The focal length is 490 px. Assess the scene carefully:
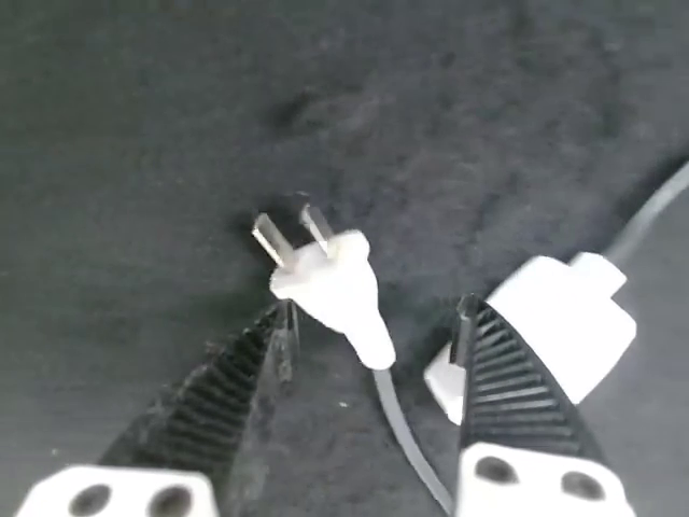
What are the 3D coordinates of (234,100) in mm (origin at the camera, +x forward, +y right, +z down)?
(105, -22, -32)

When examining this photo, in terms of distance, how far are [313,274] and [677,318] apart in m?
0.12

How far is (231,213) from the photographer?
4.57 inches

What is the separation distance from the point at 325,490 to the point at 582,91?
0.14m

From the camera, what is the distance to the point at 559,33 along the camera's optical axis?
0.11 m

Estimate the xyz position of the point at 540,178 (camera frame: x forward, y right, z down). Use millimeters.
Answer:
(127, 52, -19)

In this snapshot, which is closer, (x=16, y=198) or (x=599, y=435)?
(x=16, y=198)

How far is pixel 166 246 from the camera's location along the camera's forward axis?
117mm

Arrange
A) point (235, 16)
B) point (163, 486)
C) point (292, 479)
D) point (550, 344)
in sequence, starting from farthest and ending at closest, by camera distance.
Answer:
point (292, 479) > point (550, 344) > point (235, 16) > point (163, 486)

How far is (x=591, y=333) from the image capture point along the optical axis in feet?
0.42

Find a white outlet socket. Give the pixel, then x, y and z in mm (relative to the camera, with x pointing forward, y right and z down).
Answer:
(571, 324), at (126, 60, 19)

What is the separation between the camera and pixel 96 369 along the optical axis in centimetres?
12.9

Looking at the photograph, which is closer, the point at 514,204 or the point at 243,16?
the point at 243,16

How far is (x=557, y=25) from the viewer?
0.11m

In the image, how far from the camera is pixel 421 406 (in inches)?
6.11

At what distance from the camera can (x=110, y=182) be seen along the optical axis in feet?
0.35

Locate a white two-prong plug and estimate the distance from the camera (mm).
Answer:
(324, 282), 115 mm

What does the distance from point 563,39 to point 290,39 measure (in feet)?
0.20

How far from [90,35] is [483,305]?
0.10 m
